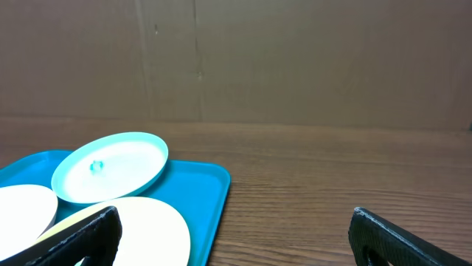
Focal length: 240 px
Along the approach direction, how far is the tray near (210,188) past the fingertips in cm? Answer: 24.4
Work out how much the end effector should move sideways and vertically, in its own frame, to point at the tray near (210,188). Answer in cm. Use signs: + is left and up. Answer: +4.0, -17.3
